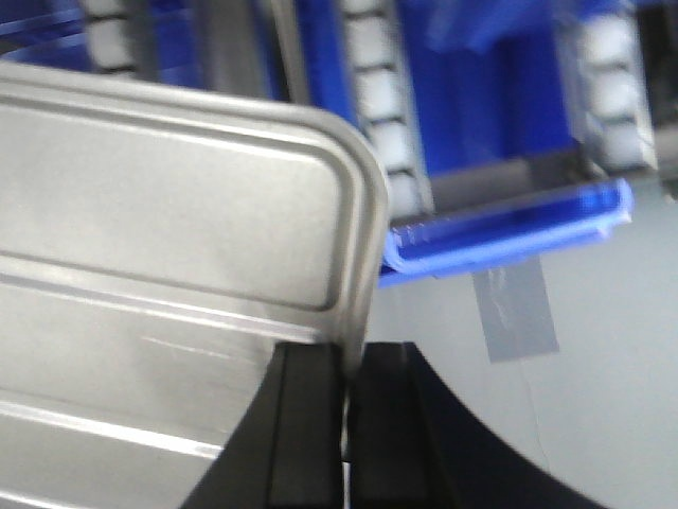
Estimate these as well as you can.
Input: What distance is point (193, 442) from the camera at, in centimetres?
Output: around 15.2 centimeters
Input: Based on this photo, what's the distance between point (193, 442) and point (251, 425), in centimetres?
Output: around 7.9 centimeters
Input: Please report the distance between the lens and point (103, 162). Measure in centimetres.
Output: around 13.0 centimeters
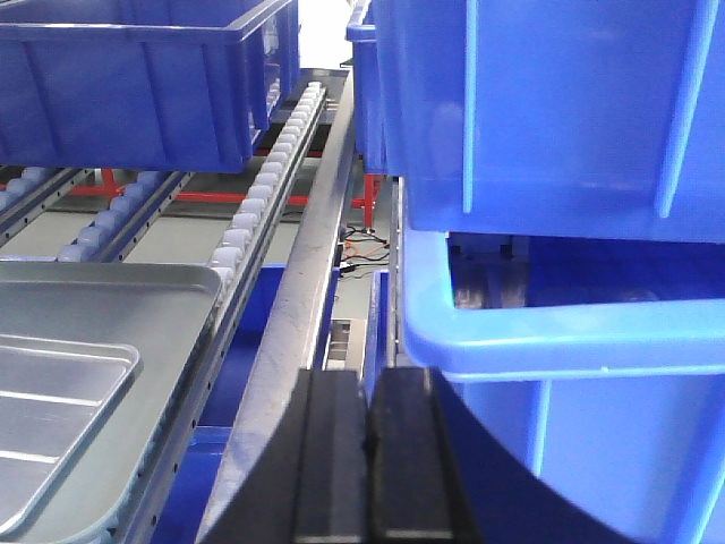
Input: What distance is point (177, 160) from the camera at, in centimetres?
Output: around 68.5 centimeters
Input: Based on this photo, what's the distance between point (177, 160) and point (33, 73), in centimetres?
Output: around 17.5 centimeters
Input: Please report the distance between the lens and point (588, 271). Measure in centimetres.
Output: around 52.4 centimeters
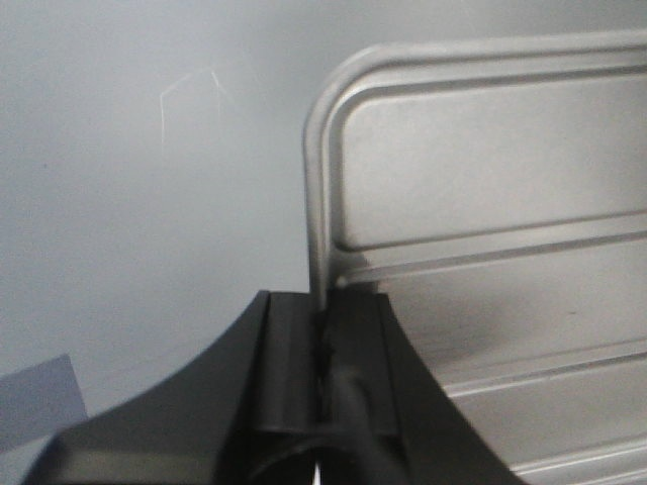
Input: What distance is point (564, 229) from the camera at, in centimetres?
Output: around 12.6 centimeters
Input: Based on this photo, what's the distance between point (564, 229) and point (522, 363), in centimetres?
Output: around 4.1 centimeters
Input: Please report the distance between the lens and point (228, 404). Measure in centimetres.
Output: around 7.0 centimeters
